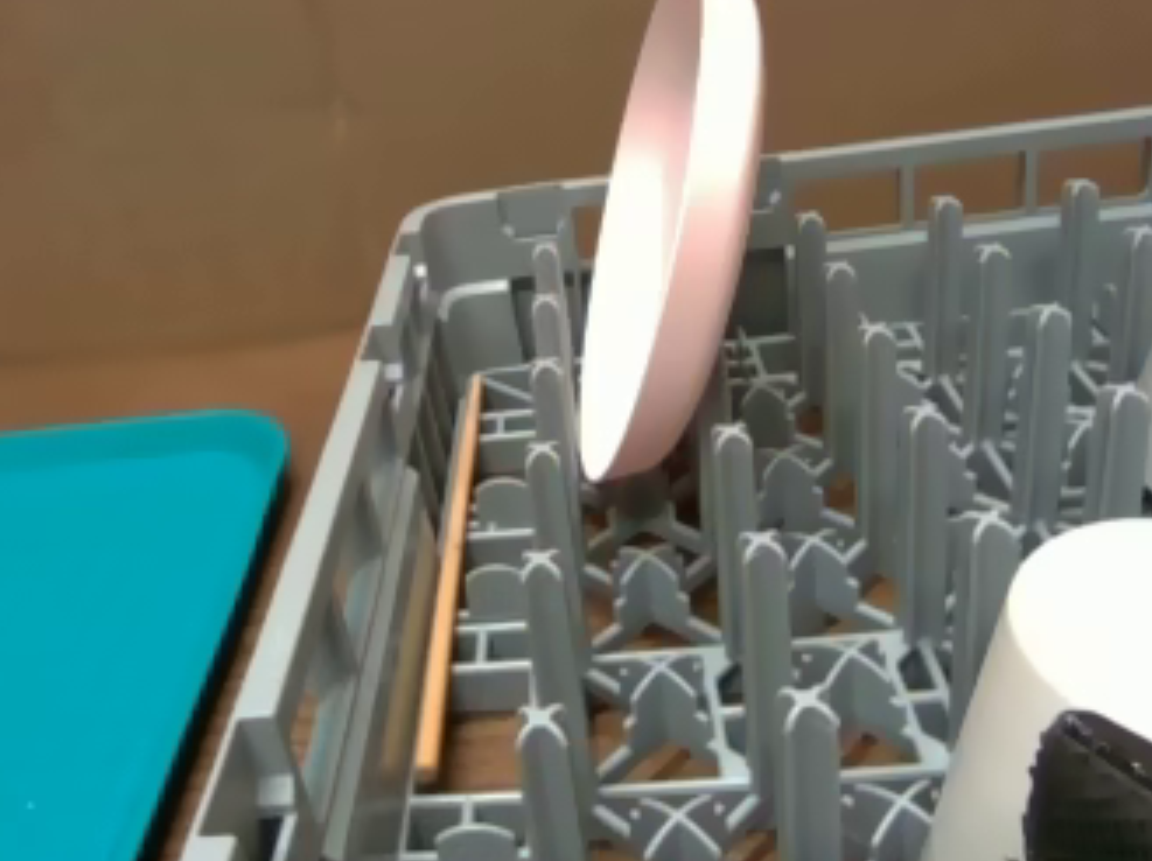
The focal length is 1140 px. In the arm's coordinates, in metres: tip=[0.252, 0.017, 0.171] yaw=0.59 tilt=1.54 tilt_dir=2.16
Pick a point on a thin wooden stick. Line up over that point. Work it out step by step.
Thin wooden stick: at (446, 593)
Where the gripper would land: below the picture
Gap right in the picture ~ -0.036 m
Gap up in the picture ~ 0.232 m
Picture right, in the arm's axes = (cos(yaw), sin(yaw)) = (cos(0.59), sin(0.59)) = (0.831, 0.556)
Picture up, in the arm's axes = (-sin(yaw), cos(yaw)) = (-0.556, 0.831)
Move = gap right * picture right + gap up * picture up = -0.036 * (0.831, 0.556) + 0.232 * (-0.556, 0.831) = (-0.159, 0.173) m
Target = tip + move = (0.252, 0.017) + (-0.159, 0.173) = (0.093, 0.190) m
Distance to move = sqrt((-0.159)**2 + 0.173**2) = 0.235 m
Already lined up (within 0.02 m)? 0.235 >= 0.02, so no
